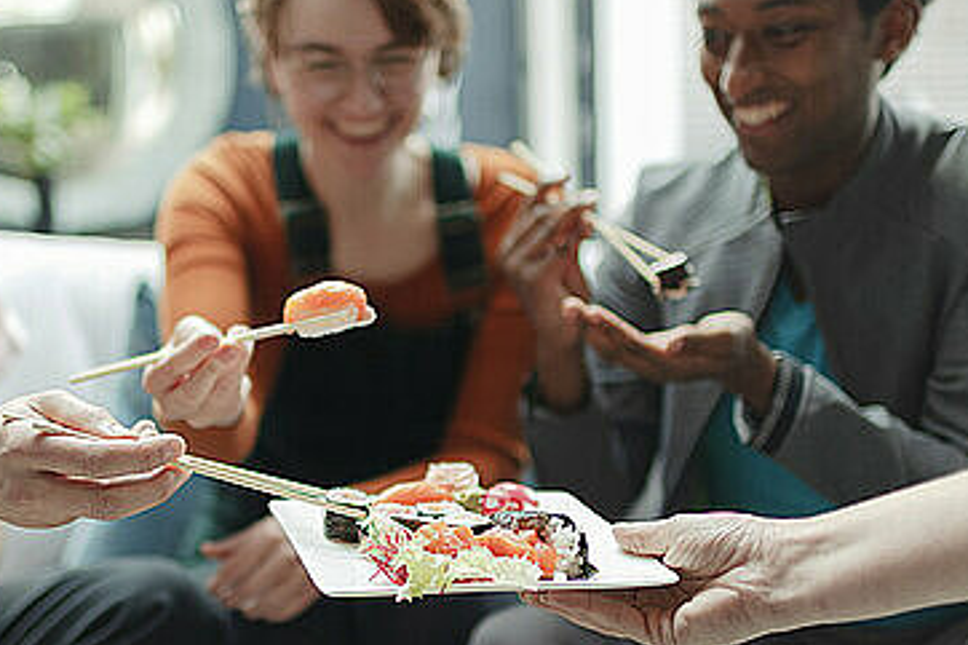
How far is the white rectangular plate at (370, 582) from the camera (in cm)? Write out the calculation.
Opposite edges: (310, 582), (673, 572)
True span ≈ 31.7 cm
Span in pixels = sqrt((673 - 310)^2 + (582 - 572)^2) = 363 px
Focal length ≈ 1470 px
Distance = focal length * true span / span in pixels = 1470 * 31.7 / 363 = 128.4 cm
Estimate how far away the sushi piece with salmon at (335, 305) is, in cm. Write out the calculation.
Opposite edges: (282, 319), (368, 298)
True span ≈ 8.5 cm
Span in pixels = sqrt((368 - 282)^2 + (319 - 298)^2) = 89 px
Distance = focal length * true span / span in pixels = 1470 * 8.5 / 89 = 140.4 cm
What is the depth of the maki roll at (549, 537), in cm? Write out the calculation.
Opposite edges: (505, 511), (588, 577)
True span ≈ 9.7 cm
Span in pixels = sqrt((588 - 505)^2 + (577 - 511)^2) = 106 px
Distance = focal length * true span / span in pixels = 1470 * 9.7 / 106 = 134.5 cm
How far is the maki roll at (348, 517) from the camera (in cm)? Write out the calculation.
Opposite edges: (346, 490), (346, 544)
True span ≈ 5.0 cm
Span in pixels = 544 - 490 = 54 px
Distance = focal length * true span / span in pixels = 1470 * 5.0 / 54 = 136.1 cm
